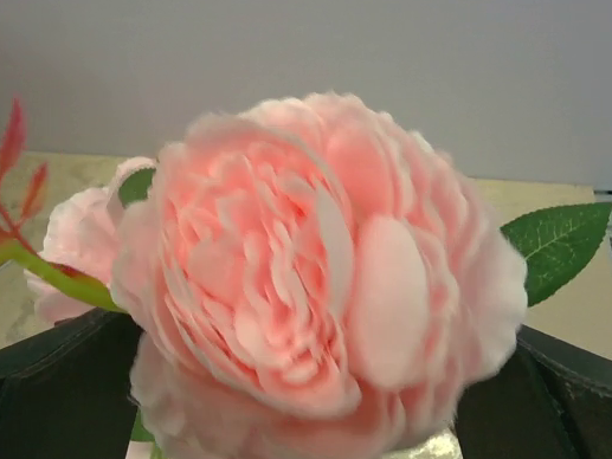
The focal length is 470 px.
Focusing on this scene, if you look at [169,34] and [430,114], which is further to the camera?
[430,114]

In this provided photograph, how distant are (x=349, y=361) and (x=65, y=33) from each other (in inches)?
22.47

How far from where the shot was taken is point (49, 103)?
623 mm

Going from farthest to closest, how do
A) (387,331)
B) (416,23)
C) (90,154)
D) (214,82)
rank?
1. (90,154)
2. (214,82)
3. (416,23)
4. (387,331)

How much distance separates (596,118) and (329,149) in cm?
59.5

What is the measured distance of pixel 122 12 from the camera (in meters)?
0.482

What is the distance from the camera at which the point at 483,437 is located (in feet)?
0.354

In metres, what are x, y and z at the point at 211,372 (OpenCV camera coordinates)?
(-0.016, 0.024, 0.077)

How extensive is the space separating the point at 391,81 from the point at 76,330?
0.496 metres

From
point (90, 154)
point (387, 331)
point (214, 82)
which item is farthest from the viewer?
point (90, 154)

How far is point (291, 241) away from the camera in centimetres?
7.7

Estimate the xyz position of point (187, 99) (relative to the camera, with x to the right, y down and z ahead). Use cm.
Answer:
(-15.1, -16.5, 59.2)

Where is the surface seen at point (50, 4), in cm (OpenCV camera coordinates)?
(-26.8, -23.6, 48.1)

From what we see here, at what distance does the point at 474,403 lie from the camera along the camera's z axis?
0.376ft

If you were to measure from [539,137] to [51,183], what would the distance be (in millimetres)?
687

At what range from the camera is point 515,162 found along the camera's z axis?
64.4cm

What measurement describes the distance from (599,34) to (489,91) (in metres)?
0.114

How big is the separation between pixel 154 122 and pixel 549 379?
0.635 m

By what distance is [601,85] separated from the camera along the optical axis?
1.682 ft

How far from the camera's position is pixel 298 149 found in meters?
0.081

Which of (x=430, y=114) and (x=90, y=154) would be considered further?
(x=90, y=154)

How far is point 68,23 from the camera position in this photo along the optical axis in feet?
1.639
